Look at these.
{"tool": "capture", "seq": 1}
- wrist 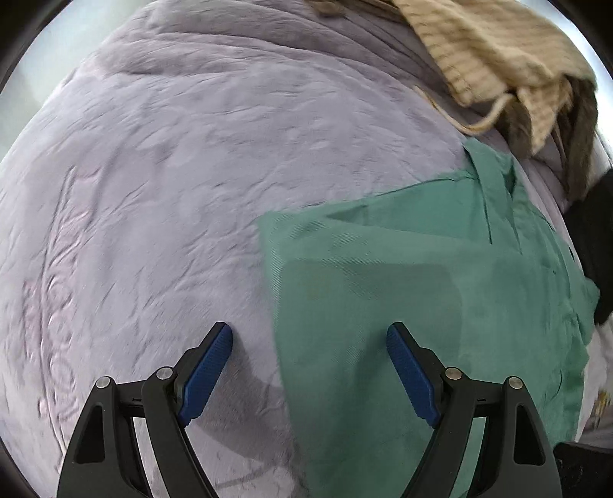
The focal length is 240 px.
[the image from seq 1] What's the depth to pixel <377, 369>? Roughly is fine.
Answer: about 4 inches
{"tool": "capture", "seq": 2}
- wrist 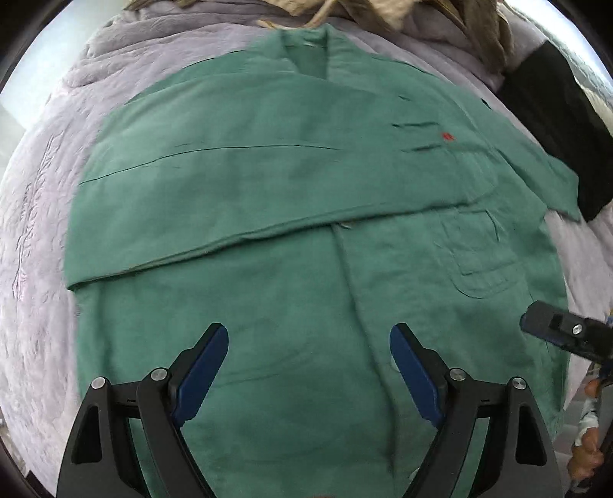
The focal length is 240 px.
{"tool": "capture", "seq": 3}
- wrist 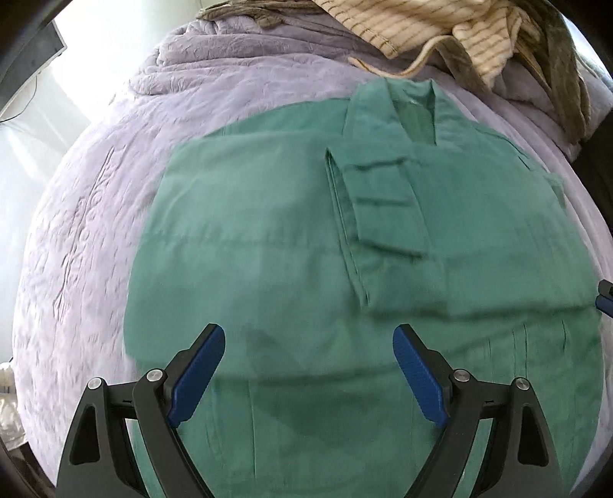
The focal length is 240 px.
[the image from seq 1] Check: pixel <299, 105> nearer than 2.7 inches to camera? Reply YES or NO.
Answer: NO
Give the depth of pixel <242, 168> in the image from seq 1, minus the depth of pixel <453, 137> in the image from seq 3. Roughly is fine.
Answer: -3 inches
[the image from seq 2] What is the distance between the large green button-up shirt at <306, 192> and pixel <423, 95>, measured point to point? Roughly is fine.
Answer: about 9 inches
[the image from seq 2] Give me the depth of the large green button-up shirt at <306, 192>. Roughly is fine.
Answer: about 7 inches
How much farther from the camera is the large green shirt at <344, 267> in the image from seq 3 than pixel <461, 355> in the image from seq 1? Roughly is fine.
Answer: 2 inches
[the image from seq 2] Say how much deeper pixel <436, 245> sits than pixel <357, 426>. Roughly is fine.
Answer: about 2 inches
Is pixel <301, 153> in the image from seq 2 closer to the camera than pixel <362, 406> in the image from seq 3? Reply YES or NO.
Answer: NO
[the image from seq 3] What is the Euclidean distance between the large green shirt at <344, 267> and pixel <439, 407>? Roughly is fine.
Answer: about 4 inches
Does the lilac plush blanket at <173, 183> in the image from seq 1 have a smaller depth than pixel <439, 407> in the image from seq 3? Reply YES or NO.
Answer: NO
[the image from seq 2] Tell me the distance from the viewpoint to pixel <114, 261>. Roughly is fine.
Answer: about 6 inches
